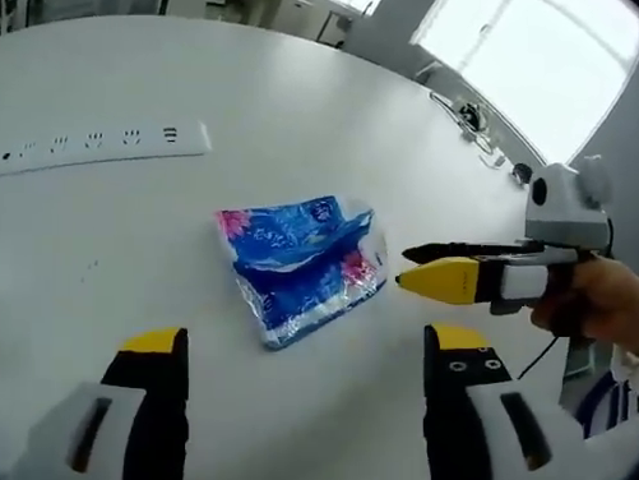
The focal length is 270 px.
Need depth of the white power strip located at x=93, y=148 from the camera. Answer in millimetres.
178 millimetres
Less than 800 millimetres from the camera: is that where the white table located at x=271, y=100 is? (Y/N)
Y
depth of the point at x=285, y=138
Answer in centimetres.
31.4 centimetres
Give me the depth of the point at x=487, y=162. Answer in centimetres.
79.7 centimetres
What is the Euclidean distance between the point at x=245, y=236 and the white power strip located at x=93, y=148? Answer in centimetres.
17.9 centimetres
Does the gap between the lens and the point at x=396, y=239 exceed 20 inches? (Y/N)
N
